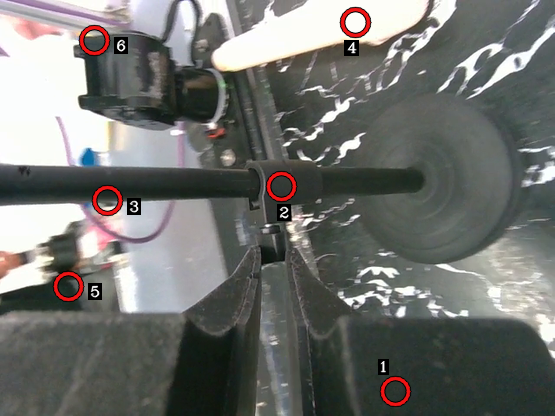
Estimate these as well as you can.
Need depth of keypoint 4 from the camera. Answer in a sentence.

Keypoint 4 is at a depth of 9.0 inches.

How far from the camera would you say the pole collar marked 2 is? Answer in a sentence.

Measured from the camera, the pole collar marked 2 is 5.7 inches away.

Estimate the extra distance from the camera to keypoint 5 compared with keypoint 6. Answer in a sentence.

In this image, keypoint 5 is behind keypoint 6 by roughly 25.8 inches.

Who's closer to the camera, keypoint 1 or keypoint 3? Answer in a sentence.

Looking at keypoint 1 and keypoint 3, the camera sits closer to keypoint 1.

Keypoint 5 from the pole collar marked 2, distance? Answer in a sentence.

The distance separating keypoint 5 and the pole collar marked 2 is roughly 40.7 inches.

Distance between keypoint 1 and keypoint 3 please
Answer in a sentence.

A straight line from keypoint 1 to keypoint 3 would be 4.3 inches long.

